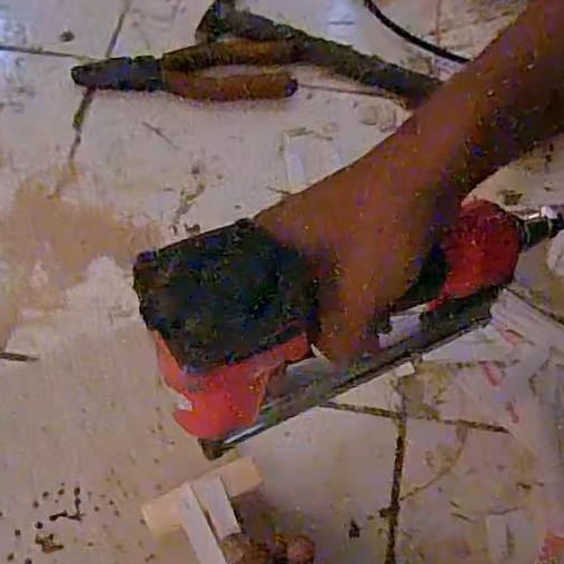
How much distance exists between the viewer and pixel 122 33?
65.7 centimetres

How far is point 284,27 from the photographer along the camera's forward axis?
2.059 feet

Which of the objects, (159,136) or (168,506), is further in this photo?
(159,136)

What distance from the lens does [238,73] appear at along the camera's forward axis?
23.89 inches

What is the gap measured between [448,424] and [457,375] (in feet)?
0.12

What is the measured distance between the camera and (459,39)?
2.124 feet

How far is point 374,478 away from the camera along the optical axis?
0.44 metres

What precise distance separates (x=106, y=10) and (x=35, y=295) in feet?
1.02

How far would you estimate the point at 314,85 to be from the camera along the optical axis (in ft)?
1.99

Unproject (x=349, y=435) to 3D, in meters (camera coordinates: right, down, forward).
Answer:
(0.049, 0.110, 0.455)

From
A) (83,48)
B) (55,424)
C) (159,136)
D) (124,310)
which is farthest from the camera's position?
(83,48)

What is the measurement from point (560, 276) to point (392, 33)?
0.31 meters

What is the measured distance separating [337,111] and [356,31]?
3.85 inches

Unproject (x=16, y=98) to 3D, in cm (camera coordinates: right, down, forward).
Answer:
(-23.2, -15.9, 59.7)

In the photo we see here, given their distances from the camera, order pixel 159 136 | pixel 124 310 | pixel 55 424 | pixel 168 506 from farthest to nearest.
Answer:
1. pixel 159 136
2. pixel 124 310
3. pixel 55 424
4. pixel 168 506

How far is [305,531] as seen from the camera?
422 millimetres

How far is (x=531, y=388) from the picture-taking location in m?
0.47

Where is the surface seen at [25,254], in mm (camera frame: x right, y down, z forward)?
(-201, -21, 524)

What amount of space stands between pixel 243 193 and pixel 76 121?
16.4 cm

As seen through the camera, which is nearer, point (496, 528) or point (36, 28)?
point (496, 528)

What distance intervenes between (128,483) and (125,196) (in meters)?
0.24

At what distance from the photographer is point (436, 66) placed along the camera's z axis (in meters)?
0.62
